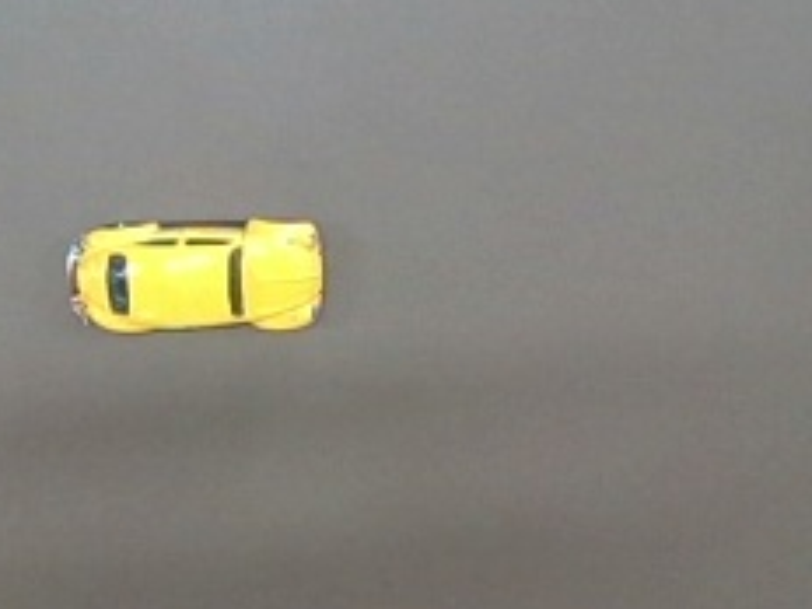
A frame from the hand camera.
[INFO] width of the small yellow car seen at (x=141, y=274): 5 cm
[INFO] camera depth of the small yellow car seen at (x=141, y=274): 57 cm
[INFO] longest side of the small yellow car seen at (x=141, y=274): 11 cm
